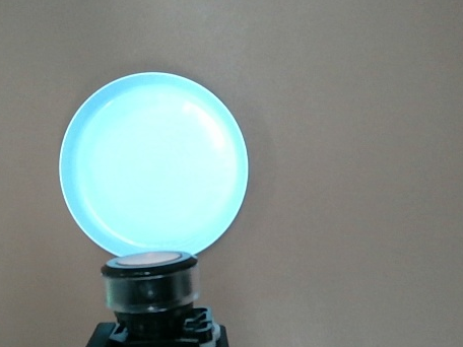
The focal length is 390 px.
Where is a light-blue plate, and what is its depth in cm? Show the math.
Position in the image: (153, 153)
Edge pixels: (60, 166), (246, 160)
Apparent span = sqrt((246 - 60)**2 + (166 - 160)**2) = 186 px
Actual span ~ 18.6 cm
Depth = focal length * actual span / apparent span = 390 * 18.6 / 186 = 39.0 cm
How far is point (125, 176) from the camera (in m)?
0.404
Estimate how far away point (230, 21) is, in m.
0.389
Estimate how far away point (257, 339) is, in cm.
41.6
